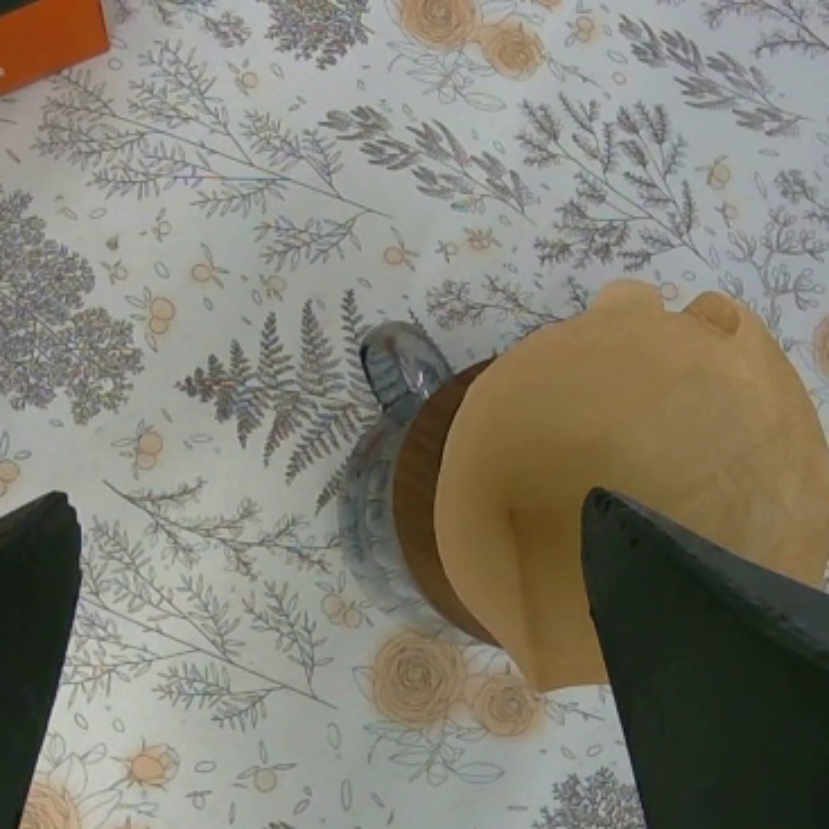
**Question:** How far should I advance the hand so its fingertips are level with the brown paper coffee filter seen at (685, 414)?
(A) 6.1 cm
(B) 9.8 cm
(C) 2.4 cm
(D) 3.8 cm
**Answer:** (A)

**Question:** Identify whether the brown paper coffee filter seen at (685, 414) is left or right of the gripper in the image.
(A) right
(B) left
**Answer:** (A)

